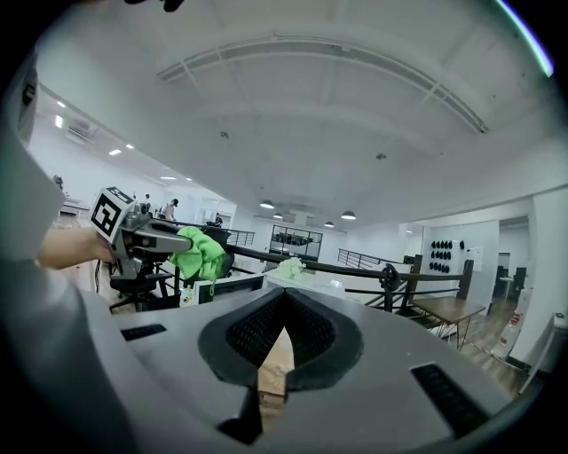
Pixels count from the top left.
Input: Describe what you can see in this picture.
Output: A wide-angle view past your gripper's dark jaws shows a bright white indoor space with ceiling lights, a dark railing and a table, while a hand on the left holds a device gripping a bright green cloth.
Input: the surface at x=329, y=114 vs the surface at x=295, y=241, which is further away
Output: the surface at x=295, y=241
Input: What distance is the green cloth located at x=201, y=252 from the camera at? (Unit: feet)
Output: 0.8 feet
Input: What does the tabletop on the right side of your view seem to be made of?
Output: It looks like wood.
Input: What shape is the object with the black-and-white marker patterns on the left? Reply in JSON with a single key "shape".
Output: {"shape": "cube"}
